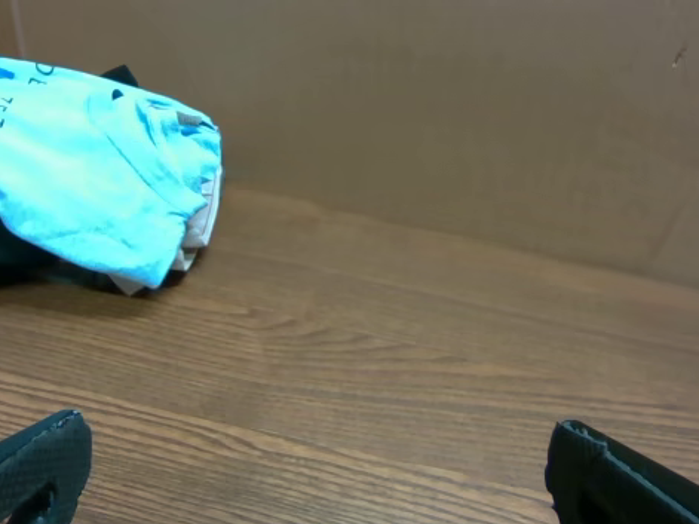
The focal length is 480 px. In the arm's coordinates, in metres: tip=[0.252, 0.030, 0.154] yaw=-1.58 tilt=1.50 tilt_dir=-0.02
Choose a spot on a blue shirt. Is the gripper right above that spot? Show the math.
Blue shirt: at (54, 164)
Spot straight below the gripper: below the image
Offset right in the image ≈ -0.178 m
Offset up in the image ≈ 0.261 m
Image right, in the arm's axes = (cos(yaw), sin(yaw)) = (cos(-1.58), sin(-1.58)) = (-0.009, -1.000)
Image up, in the arm's axes = (-sin(yaw), cos(yaw)) = (1.000, -0.009)
Move = offset right * image right + offset up * image up = -0.178 * (-0.009, -1.000) + 0.261 * (1.000, -0.009) = (0.263, 0.176) m
Goal = tip + move = (0.252, 0.030) + (0.263, 0.176) = (0.515, 0.206) m
Length of the move = sqrt(0.263^2 + 0.176^2) = 0.316 m
Lined up (within 0.02 m)? 0.316 >= 0.02, so no
